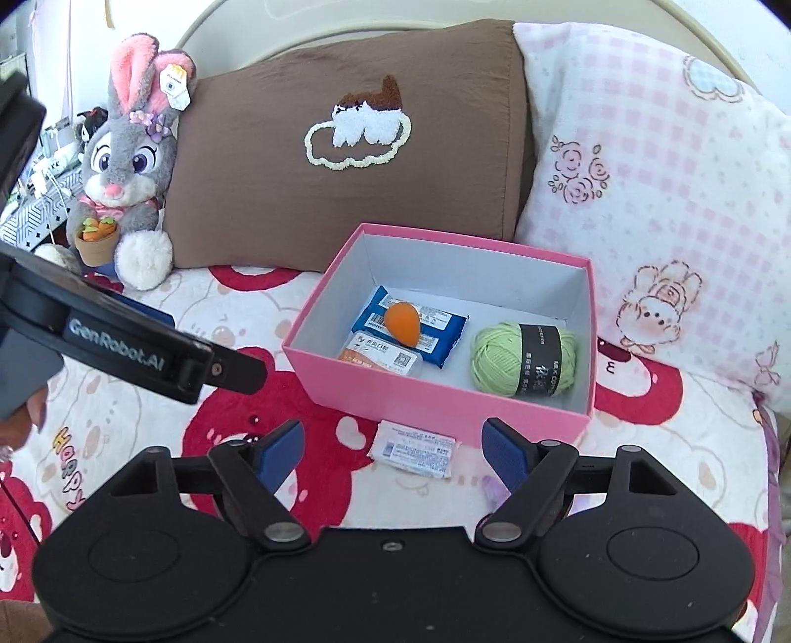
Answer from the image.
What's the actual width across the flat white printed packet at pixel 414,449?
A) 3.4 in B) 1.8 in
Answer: B) 1.8 in
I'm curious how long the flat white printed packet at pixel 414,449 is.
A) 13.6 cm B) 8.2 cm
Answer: B) 8.2 cm
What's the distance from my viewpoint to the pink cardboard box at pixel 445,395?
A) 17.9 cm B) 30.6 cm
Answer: B) 30.6 cm
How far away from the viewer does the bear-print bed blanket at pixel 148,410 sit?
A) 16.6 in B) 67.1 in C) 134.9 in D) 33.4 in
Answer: A) 16.6 in
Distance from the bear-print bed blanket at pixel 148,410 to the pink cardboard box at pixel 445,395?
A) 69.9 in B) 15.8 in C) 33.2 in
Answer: B) 15.8 in
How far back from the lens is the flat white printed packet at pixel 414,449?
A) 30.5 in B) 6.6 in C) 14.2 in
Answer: C) 14.2 in
